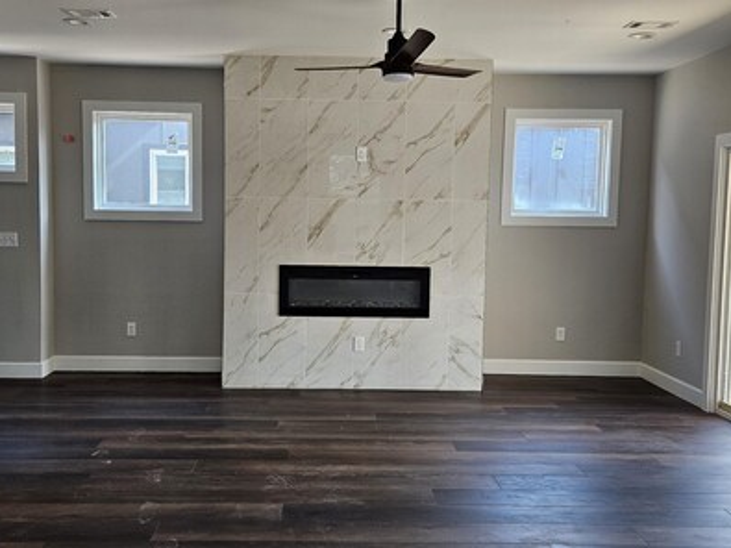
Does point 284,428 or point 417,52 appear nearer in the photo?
point 417,52

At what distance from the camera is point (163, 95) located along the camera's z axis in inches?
239

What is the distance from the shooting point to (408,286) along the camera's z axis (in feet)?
19.2

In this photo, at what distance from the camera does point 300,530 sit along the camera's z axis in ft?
10.2

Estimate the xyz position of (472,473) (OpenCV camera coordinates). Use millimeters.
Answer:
(609, 1135, 3924)

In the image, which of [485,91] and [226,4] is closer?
[226,4]

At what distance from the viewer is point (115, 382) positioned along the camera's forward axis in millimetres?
5851

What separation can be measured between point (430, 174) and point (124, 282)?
294 centimetres

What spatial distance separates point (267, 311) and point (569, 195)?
9.86 feet

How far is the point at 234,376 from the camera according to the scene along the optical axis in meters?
5.77

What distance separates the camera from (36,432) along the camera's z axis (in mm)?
4428

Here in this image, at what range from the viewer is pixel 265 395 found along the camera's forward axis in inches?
219

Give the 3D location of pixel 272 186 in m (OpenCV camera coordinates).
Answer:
(-0.78, -0.74, 5.68)

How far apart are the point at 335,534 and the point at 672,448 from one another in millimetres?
2500

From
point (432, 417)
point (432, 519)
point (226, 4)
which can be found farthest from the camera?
point (432, 417)

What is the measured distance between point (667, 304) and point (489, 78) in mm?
2498

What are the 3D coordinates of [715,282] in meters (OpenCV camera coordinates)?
(2.65, 0.06, 5.29)

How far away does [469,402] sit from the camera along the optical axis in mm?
5510

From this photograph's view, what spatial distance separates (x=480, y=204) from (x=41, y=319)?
155 inches

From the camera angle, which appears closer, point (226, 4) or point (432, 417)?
point (226, 4)

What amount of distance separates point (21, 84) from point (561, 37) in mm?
4410

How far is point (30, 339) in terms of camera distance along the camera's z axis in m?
5.88

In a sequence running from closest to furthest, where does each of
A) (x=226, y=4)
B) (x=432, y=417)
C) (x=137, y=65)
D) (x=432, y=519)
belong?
(x=432, y=519)
(x=226, y=4)
(x=432, y=417)
(x=137, y=65)
